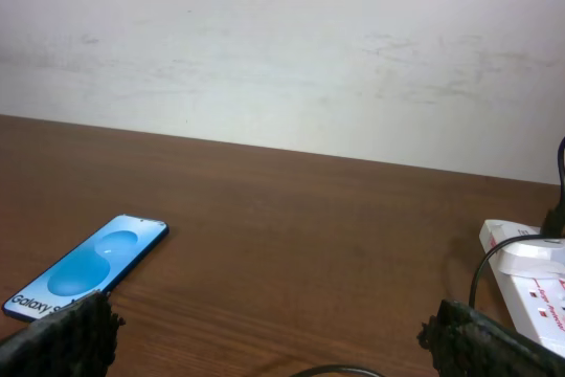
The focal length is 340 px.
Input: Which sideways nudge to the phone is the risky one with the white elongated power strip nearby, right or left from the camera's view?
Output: right
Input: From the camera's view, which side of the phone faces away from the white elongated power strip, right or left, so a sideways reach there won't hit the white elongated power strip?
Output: left
